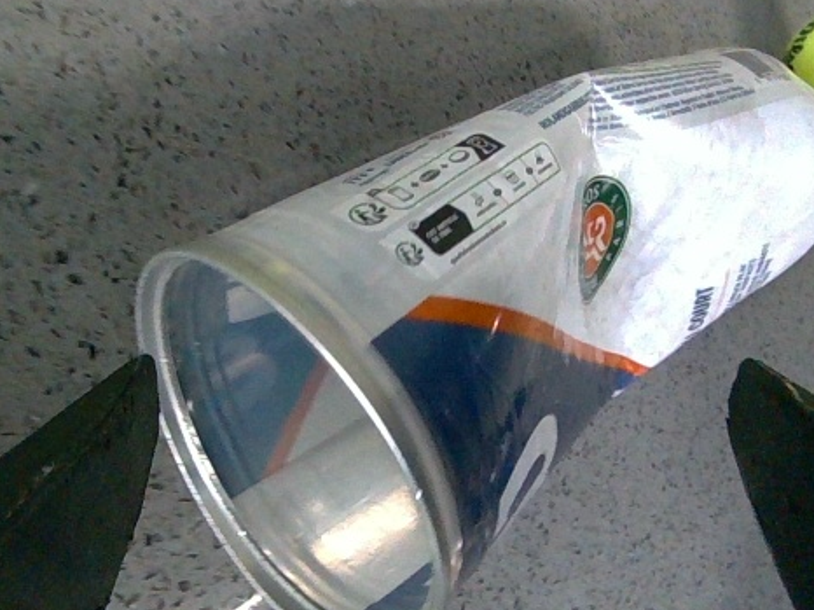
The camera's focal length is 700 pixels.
**teleop check: sideways distance from claw to the can? Reply in plain English.**
Best guess: 0.7 cm left.

